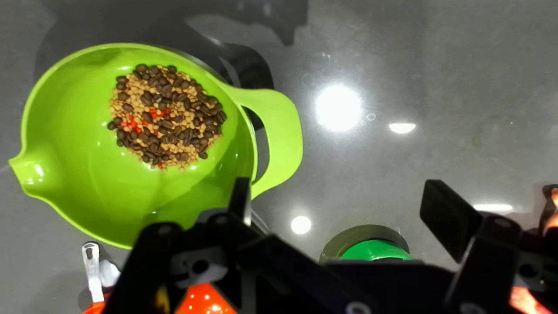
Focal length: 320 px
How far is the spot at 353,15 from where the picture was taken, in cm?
roughly 30.4cm
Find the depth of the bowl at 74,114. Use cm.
roughly 29.7cm
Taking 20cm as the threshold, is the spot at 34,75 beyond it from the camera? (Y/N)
Y
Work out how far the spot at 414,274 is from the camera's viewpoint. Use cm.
roughly 9.1cm
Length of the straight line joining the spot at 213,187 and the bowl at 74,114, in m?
roughly 0.149m
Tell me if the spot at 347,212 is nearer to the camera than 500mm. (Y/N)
Y
